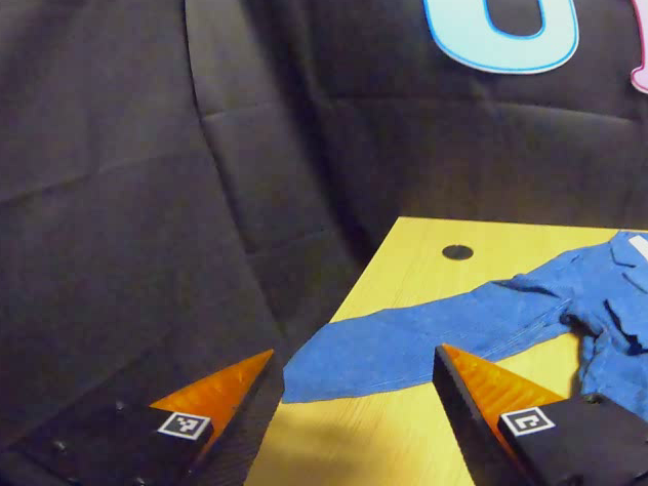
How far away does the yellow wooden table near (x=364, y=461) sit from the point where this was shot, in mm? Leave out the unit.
232
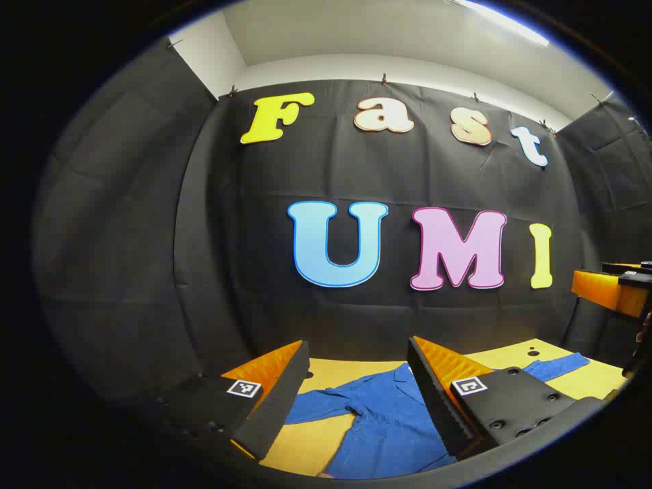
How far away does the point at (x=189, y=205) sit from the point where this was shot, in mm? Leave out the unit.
714
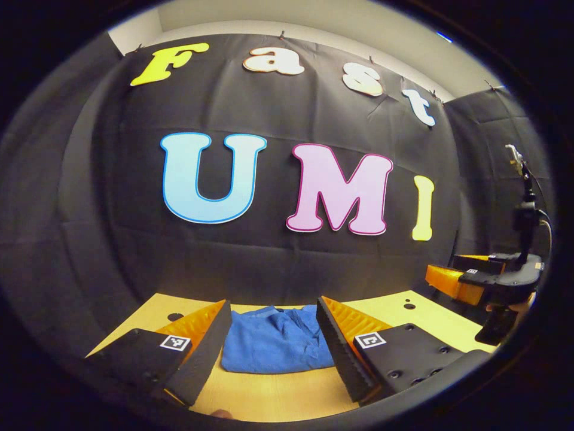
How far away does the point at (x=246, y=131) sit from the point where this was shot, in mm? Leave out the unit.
543
